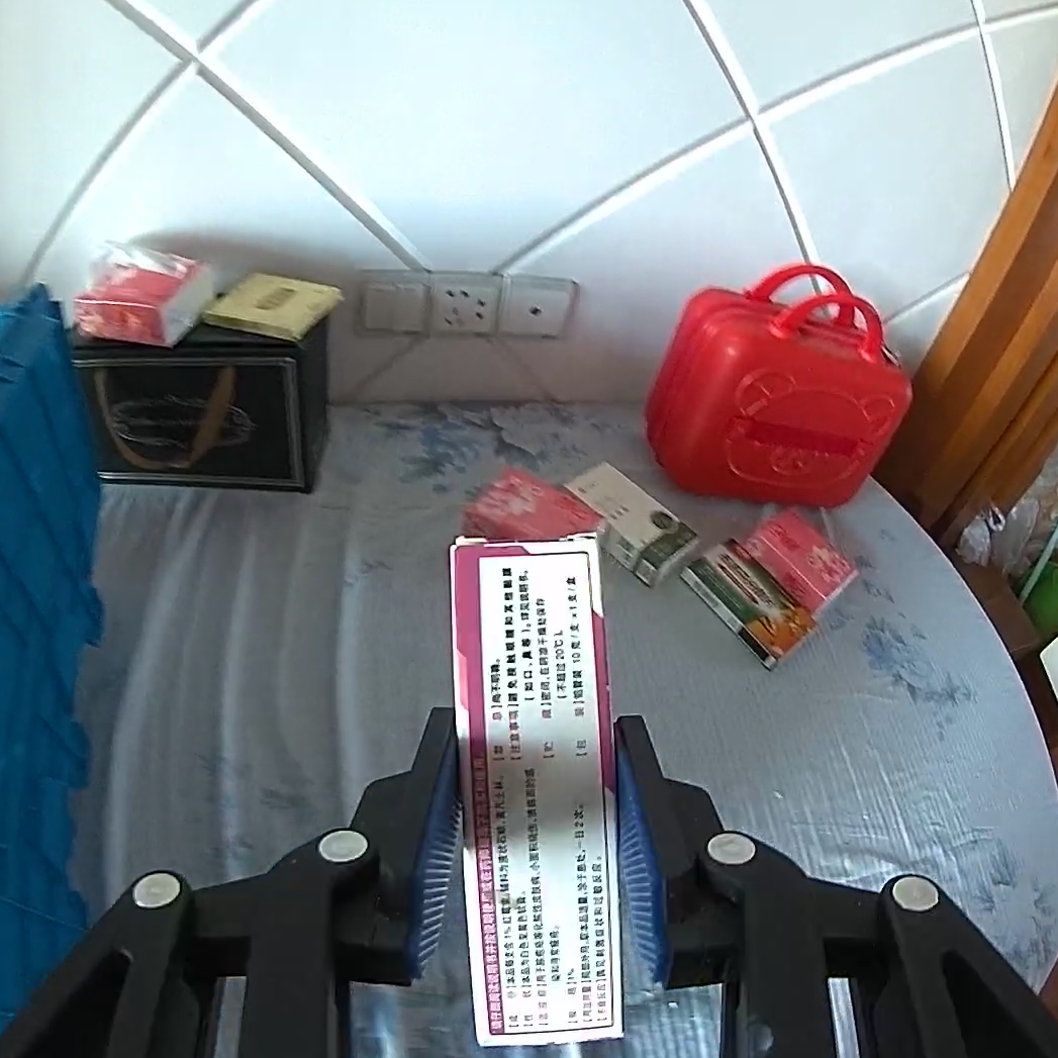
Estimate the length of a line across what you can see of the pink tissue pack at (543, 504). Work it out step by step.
Actual span ≈ 11.3 cm
Endpoints: (469, 504), (586, 504)
Span in pixels = 586 - 469 = 117 px
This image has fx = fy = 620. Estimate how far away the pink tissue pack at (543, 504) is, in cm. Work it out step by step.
Distance = focal length * actual span / span in pixels = 620 * 11.3 / 117 = 59.9 cm
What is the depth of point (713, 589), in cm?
61.9
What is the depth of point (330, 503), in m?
0.614
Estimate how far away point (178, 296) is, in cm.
43.9
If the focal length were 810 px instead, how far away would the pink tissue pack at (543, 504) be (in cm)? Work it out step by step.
Distance = focal length * actual span / span in pixels = 810 * 11.3 / 117 = 78.2 cm
